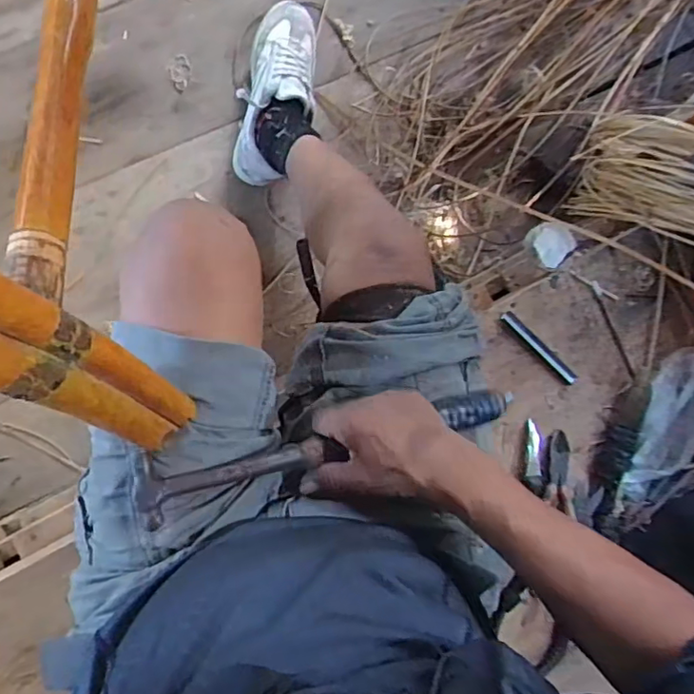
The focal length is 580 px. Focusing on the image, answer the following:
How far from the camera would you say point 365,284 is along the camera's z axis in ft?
1.771

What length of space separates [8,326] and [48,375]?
0.039 meters

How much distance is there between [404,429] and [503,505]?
0.086m

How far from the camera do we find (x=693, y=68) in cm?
101.1

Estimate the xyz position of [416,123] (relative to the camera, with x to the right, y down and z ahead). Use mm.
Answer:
(107, -344, 888)

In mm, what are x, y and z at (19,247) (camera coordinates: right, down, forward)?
(-166, -50, 293)

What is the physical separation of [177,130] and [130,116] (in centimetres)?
7.1

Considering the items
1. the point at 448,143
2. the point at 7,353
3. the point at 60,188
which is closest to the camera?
the point at 7,353

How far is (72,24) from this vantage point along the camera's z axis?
36.4 cm

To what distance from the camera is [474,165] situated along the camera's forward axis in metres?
0.932

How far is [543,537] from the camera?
1.299ft

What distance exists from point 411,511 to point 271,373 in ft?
0.510

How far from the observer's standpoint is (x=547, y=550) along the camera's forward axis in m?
0.395

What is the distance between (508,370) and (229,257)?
34.6 cm

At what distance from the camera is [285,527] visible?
0.434m

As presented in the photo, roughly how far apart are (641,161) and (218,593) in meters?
0.691

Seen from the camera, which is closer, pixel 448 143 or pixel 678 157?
pixel 678 157

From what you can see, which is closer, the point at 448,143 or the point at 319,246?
the point at 319,246

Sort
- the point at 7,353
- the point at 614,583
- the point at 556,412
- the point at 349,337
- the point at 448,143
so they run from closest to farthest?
the point at 7,353 < the point at 614,583 < the point at 349,337 < the point at 556,412 < the point at 448,143

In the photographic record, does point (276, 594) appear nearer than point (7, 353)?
No

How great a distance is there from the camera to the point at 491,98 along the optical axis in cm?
91.6

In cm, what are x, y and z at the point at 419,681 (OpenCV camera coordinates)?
(3.9, 18.1, 31.2)

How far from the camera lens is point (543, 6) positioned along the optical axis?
3.050 feet
